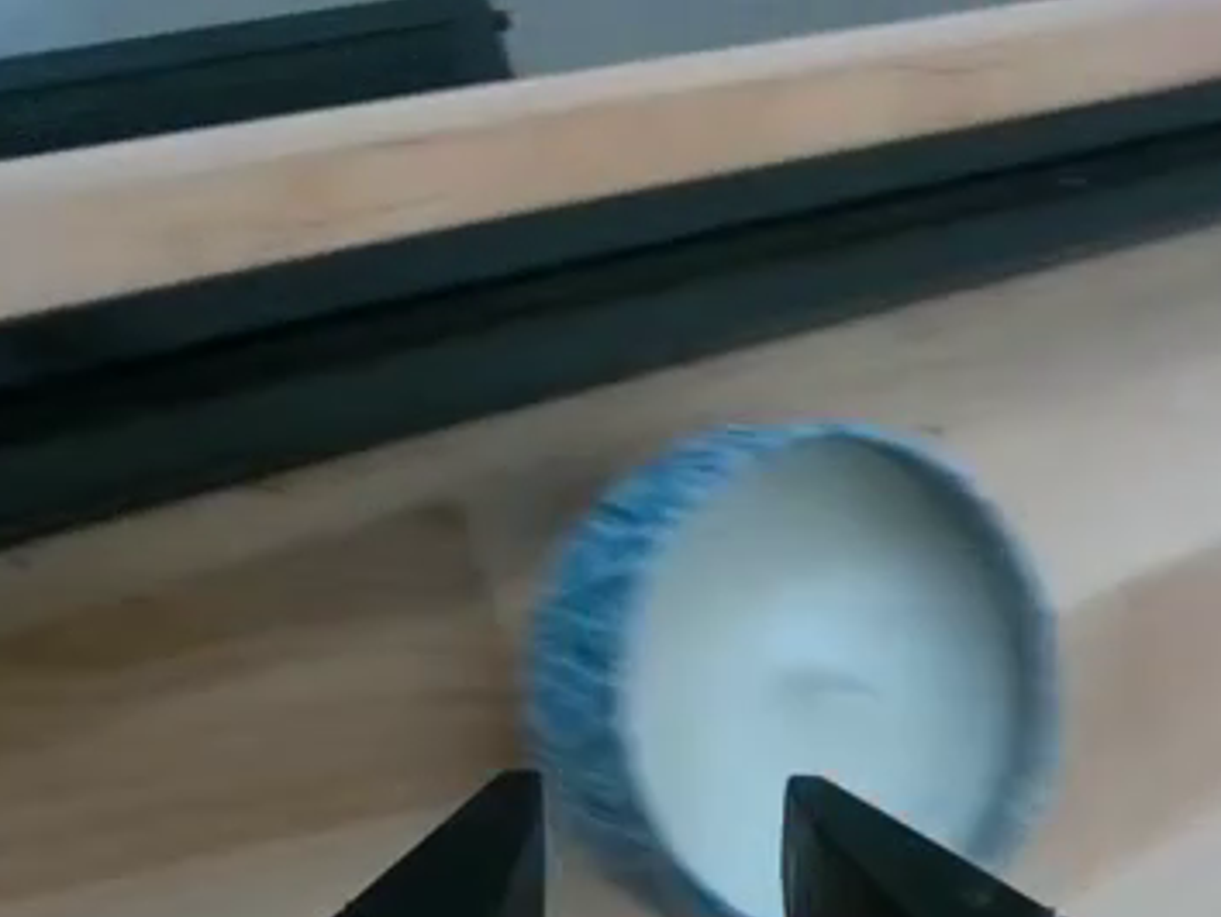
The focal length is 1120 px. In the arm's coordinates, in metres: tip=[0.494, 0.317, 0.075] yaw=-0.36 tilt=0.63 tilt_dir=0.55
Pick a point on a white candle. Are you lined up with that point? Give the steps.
White candle: pixel (801, 701)
Going straight down, the gripper lands at: (659, 822)
Offset right in the image ≈ 0.021 m
Offset up in the image ≈ 0.012 m
Image right, in the arm's axes = (cos(yaw), sin(yaw)) = (cos(-0.36), sin(-0.36)) = (0.936, -0.352)
Image up, in the arm's axes = (-sin(yaw), cos(yaw)) = (0.352, 0.936)
Move = offset right × image right + offset up × image up = 0.021 × (0.936, -0.352) + 0.012 × (0.352, 0.936) = (0.024, 0.004) m
Target = tip + move = (0.494, 0.317) + (0.024, 0.004) = (0.518, 0.321) m
Distance to move = √(0.024² + 0.004²) = 0.024 m
Lined up (within 0.02 m)? 0.024 ≥ 0.02, so no
